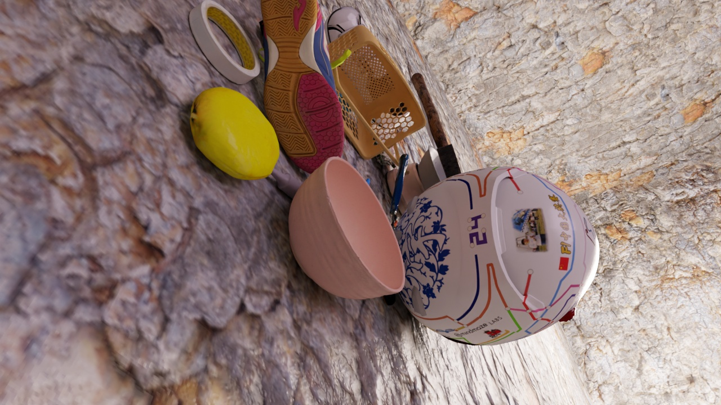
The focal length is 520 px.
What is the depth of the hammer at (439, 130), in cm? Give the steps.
Edges: (417, 73), (454, 174)
Physical size across the view: about 18.9 cm
Size in the image = sqrt((454 - 417)^2 + (174 - 73)^2) = 108 px
Depth = focal length * physical size / size in the image = 520 * 18.9 / 108 = 91.0 cm
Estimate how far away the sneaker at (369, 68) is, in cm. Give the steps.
Edges: (330, 14), (398, 141)
Physical size across the view: about 26.6 cm
Size in the image = sqrt((398 - 330)^2 + (141 - 14)^2) = 144 px
Depth = focal length * physical size / size in the image = 520 * 26.6 / 144 = 96.1 cm
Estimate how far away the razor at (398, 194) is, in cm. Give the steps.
Edges: (405, 153), (391, 223)
Physical size across the view: about 11.0 cm
Size in the image = sqrt((405 - 391)^2 + (223 - 153)^2) = 71 px
Depth = focal length * physical size / size in the image = 520 * 11.0 / 71 = 80.6 cm
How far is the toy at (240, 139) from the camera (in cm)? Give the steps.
Edges: (234, 90), (235, 178)
Physical size across the view: about 7.9 cm
Size in the image = sqrt((235 - 234)^2 + (178 - 90)^2) = 88 px
Depth = focal length * physical size / size in the image = 520 * 7.9 / 88 = 46.7 cm
